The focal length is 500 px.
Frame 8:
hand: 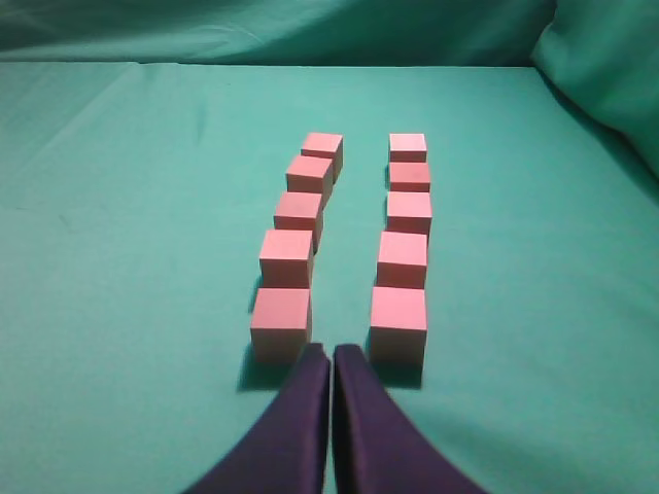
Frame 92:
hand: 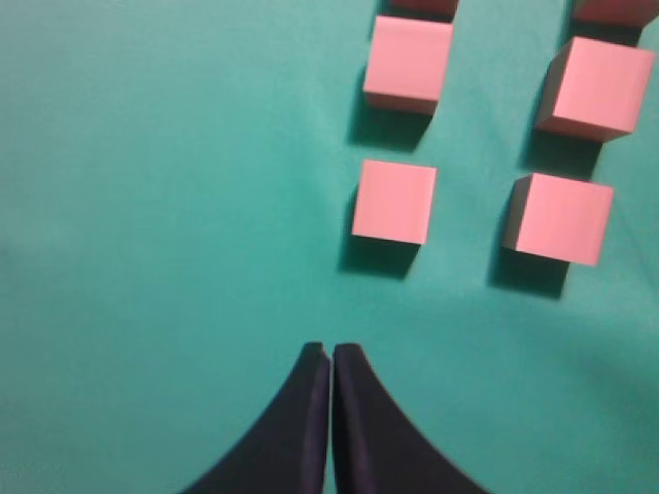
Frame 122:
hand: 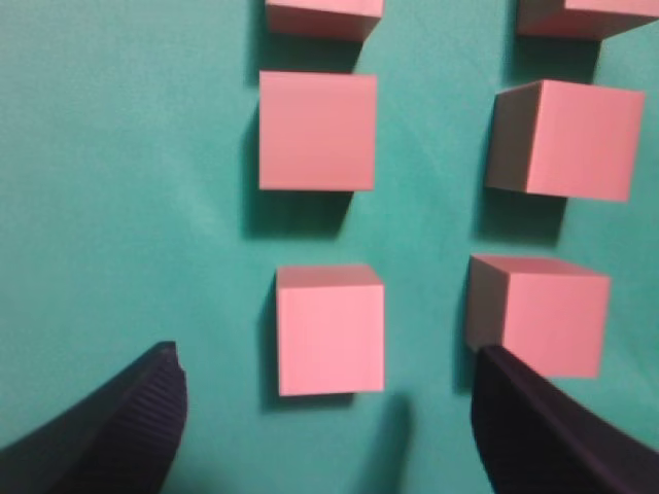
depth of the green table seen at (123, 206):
159 millimeters
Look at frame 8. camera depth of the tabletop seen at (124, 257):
347 millimeters
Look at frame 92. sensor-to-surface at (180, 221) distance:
243 millimeters
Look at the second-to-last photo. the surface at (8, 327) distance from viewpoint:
253 millimeters
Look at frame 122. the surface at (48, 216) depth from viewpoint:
157 millimeters
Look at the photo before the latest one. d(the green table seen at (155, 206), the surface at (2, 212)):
79 millimeters
